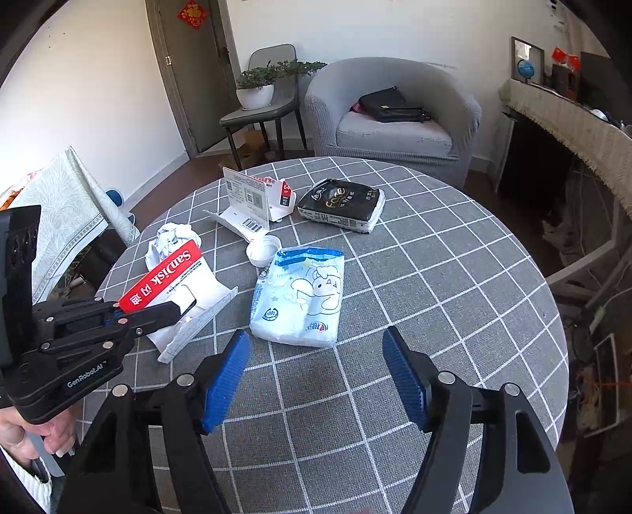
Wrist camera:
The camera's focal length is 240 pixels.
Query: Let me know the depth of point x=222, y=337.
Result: 162 millimetres.
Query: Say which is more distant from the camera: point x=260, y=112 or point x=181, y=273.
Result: Point x=260, y=112.
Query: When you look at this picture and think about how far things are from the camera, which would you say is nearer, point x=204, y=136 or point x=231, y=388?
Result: Point x=231, y=388.
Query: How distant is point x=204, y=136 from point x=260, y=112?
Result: 1429 millimetres.
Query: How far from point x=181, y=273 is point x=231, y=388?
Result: 106 millimetres.
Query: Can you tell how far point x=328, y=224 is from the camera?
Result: 230 millimetres.
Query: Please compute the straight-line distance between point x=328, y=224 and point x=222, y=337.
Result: 139 millimetres.
